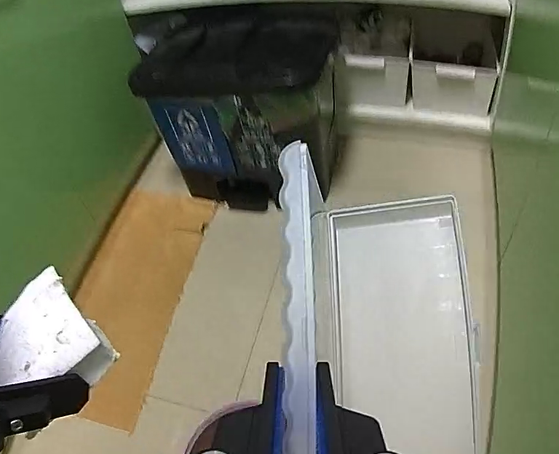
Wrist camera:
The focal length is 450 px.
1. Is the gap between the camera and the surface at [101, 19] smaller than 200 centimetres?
Yes
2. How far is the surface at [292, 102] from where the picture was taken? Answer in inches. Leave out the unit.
31.5
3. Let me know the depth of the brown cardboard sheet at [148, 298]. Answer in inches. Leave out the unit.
37.9
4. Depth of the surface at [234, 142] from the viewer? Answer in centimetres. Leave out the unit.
91.9
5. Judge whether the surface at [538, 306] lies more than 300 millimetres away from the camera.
Yes
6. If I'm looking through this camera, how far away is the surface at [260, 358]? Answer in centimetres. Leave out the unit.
83.4
